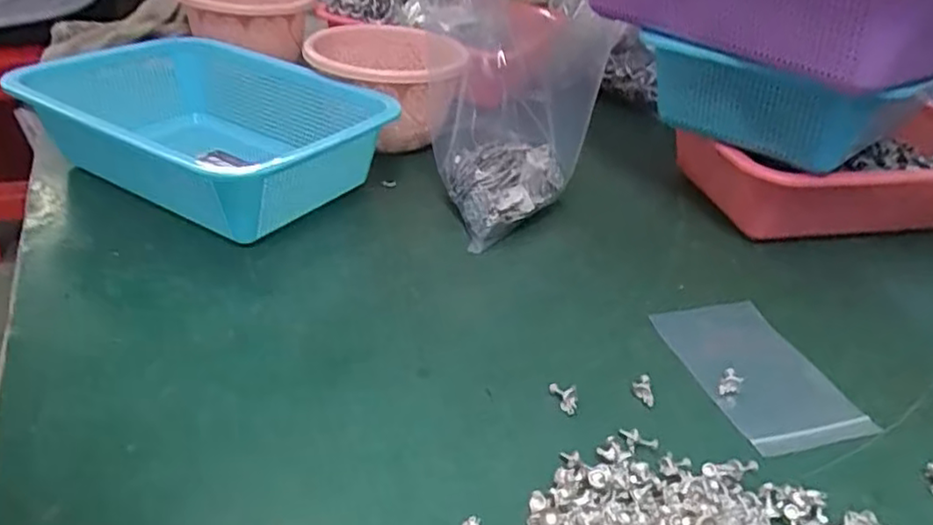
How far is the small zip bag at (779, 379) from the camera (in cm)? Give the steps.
Opposite edges: (649, 315), (880, 431)
Physical size ≈ 15.8 cm
Size in the image = √((880 - 649)² + (431 - 315)²) = 258 px
Focal length ≈ 670 px
Depth = focal length × physical size / size in the image = 670 × 15.8 / 258 = 41.0 cm
